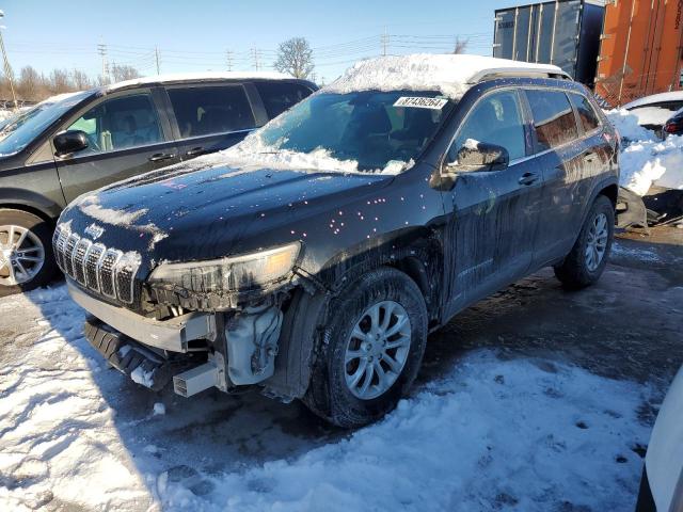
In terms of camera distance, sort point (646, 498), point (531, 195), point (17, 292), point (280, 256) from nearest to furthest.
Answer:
1. point (646, 498)
2. point (280, 256)
3. point (531, 195)
4. point (17, 292)

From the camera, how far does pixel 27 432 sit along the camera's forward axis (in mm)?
2869

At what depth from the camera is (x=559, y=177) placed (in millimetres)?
3998

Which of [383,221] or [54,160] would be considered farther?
[54,160]

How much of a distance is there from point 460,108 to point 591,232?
2236 millimetres

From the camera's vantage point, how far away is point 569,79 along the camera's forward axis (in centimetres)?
459

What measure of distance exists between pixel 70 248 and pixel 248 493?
1.55 m

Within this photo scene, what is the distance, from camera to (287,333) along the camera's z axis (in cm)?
252

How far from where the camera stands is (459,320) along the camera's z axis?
168 inches

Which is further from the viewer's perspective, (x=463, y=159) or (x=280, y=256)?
(x=463, y=159)

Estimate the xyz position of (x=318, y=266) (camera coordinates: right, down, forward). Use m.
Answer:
(-0.11, 0.05, 2.44)

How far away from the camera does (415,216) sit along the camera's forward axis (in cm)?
286

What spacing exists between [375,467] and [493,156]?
1.82 meters

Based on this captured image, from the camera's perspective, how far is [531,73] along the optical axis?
409 cm

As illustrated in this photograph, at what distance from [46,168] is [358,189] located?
3601 mm

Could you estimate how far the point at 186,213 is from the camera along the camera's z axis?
8.17 ft

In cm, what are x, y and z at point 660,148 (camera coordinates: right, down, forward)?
(494, -166, 820)

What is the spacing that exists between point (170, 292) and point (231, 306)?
10.9 inches

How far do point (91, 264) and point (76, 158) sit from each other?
9.76ft

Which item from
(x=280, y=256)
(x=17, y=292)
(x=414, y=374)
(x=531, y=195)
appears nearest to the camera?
(x=280, y=256)

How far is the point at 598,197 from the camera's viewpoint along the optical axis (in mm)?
4777

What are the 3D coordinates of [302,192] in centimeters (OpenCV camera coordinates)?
(-20, -32, 267)

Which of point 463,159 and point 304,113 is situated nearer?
point 463,159
